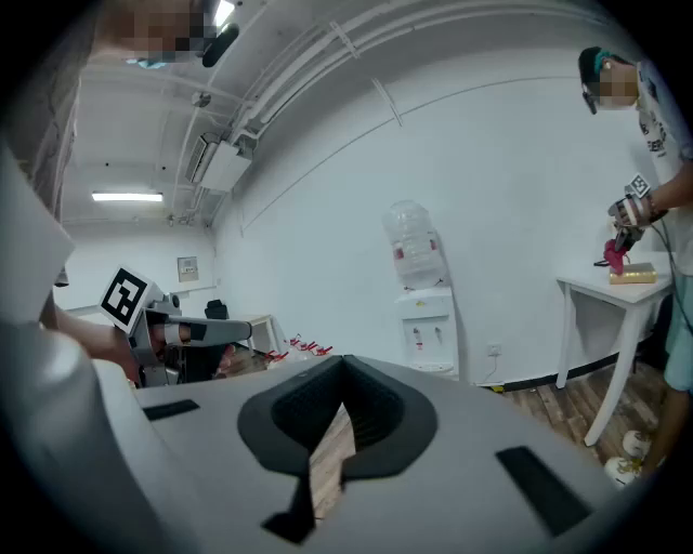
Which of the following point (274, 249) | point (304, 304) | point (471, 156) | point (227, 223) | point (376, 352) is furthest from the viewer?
point (227, 223)

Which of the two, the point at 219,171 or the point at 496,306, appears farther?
the point at 219,171

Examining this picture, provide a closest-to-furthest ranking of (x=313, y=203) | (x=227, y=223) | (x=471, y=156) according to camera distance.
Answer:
(x=471, y=156) < (x=313, y=203) < (x=227, y=223)

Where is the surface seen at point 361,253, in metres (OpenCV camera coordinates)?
(0.116, -0.161, 1.281)

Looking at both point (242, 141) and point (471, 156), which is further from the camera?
point (242, 141)

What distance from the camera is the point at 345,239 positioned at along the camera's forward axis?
1347mm

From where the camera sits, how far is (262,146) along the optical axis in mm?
2005

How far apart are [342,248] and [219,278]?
3.524 meters

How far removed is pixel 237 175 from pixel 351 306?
255.4 centimetres

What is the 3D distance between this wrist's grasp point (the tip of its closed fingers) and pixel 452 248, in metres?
1.085

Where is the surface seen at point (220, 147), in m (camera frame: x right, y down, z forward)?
(-1.516, -1.522, 1.372)

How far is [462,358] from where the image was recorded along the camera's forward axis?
90.9 cm

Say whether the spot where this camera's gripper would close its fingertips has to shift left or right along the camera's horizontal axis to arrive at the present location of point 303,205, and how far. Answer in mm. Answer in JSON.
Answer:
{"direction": "left", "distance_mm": 436}

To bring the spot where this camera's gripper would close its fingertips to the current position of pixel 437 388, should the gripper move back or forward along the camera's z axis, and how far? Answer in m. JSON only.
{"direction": "back", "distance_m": 0.049}

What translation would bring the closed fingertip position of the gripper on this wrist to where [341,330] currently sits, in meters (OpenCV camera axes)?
(-0.038, 0.466, 1.342)

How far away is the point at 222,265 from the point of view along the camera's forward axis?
121.76 inches

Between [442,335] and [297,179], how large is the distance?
6.348ft

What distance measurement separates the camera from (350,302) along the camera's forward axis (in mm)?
1373

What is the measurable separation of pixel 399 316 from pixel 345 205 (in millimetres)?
982

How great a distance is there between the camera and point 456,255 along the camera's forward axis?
0.916 metres

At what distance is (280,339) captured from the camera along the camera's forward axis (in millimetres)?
2027

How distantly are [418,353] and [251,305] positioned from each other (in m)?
2.499

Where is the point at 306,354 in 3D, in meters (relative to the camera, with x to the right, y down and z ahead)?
(-0.331, 0.675, 1.269)

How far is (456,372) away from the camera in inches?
27.74

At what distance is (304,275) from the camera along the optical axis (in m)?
1.652

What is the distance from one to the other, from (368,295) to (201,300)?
394.4 cm

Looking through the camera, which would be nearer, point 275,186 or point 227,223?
point 275,186
